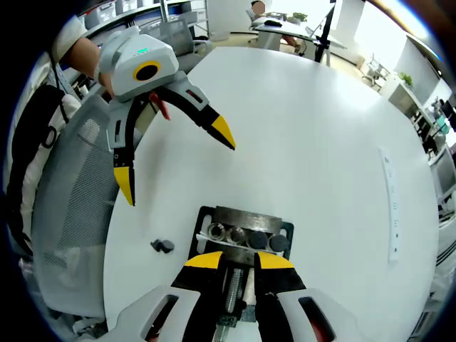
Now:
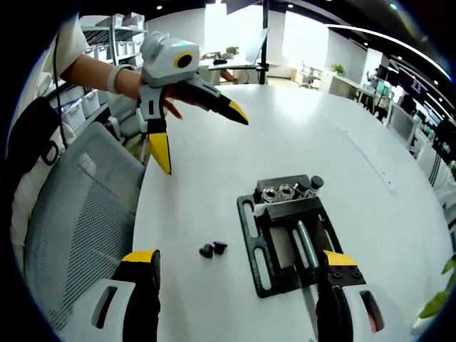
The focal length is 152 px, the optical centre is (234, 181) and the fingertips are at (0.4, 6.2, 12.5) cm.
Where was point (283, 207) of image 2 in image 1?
[224, 250]
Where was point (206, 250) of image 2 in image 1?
[155, 245]
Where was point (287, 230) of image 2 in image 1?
[224, 267]
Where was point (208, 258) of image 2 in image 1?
[156, 251]
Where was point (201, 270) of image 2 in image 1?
[147, 259]
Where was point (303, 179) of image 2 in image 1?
[263, 233]
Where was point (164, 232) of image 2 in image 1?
[134, 215]
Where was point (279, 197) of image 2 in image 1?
[224, 239]
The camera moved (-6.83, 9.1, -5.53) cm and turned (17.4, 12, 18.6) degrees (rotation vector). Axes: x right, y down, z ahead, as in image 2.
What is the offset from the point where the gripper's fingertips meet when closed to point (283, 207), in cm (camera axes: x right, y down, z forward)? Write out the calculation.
Same point in image 1: (224, 250)
Lens distortion: small
With the camera's turn undone = (224, 250) rotated by (-17.4, -12, -18.6) degrees = (223, 324)
Disparity in y = 324 - 207 = 117 px
Pixels from centre = 324 - 181 = 143 px
Depth = (focal length × move down - pixels from centre × move ahead) / disparity = (152 × 9.1 - 143 × (-5.53)) / 117 = (1383.2 - (-790.79)) / 117 = 2173.99 / 117 = 18.6 cm
Right of the camera ≈ 6.3 cm
Down from the camera ≈ 3.4 cm
From the fingertips = (right, down, depth) - fingertips = (6.3, 3.4, 18.6) - (0.4, 6.2, 12.5) = (5.9, -2.8, 6.1) cm
Would closing now pinch that exact spot? no
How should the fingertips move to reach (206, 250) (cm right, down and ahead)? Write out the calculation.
Same point in image 1: (155, 245)
Lens distortion: too large to triangulate
Depth ≈ 17.3 cm
Right of the camera ≈ -3.6 cm
Down from the camera ≈ 8.7 cm
From the fingertips = (right, down, depth) - fingertips = (-3.6, 8.7, 17.3) - (0.4, 6.2, 12.5) = (-4.0, 2.5, 4.8) cm
Would closing now pinch that exact spot? no
